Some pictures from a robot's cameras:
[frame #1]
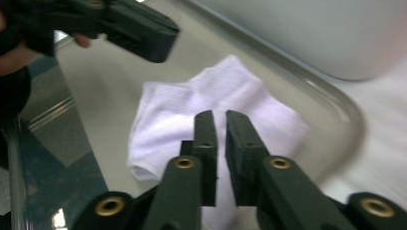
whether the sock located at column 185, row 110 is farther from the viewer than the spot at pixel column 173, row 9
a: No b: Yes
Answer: a
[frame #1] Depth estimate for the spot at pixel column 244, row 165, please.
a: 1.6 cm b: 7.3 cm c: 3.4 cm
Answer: b
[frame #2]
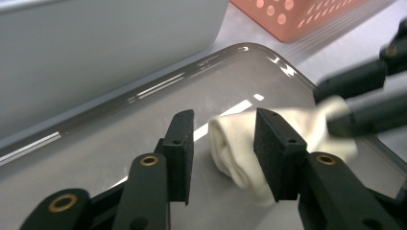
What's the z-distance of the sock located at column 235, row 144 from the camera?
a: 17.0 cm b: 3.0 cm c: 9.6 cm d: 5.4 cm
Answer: c
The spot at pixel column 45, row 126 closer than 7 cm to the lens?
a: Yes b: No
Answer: b
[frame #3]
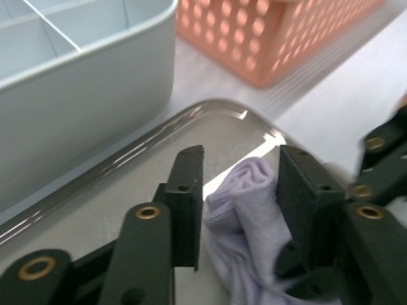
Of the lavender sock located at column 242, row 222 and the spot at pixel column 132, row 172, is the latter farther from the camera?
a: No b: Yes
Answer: b
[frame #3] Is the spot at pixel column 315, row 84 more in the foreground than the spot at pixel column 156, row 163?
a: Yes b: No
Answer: b
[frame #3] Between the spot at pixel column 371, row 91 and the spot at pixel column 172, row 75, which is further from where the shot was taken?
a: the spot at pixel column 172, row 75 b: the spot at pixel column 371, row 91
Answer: b
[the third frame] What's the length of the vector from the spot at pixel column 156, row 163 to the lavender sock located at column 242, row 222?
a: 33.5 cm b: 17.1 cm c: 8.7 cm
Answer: c
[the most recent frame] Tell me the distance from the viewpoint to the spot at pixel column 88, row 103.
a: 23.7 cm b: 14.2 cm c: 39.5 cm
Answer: b
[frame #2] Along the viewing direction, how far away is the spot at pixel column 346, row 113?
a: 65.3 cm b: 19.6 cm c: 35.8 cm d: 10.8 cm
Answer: d
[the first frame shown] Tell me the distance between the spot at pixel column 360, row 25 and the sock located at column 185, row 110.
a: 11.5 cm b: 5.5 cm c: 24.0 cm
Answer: a
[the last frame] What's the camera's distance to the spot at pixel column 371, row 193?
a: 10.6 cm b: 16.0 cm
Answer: a
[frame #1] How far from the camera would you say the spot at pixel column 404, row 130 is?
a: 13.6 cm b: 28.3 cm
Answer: a
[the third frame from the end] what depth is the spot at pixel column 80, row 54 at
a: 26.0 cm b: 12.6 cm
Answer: a
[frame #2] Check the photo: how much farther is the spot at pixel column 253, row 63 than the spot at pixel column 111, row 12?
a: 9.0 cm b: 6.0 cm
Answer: a
